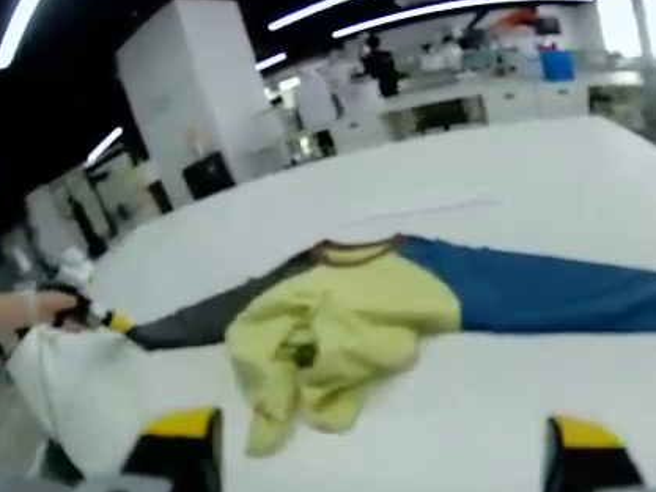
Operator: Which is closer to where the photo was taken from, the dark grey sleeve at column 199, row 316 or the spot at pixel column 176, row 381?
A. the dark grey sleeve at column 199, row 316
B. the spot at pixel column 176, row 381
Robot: B
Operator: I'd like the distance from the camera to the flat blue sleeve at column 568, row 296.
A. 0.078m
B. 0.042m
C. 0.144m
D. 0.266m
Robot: D
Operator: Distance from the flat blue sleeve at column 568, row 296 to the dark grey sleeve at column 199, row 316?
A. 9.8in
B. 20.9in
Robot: B
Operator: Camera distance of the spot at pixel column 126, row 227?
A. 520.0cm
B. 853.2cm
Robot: A
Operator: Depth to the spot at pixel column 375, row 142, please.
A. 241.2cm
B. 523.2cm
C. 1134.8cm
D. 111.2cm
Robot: A
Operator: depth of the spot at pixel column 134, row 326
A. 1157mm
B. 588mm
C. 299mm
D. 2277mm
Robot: B
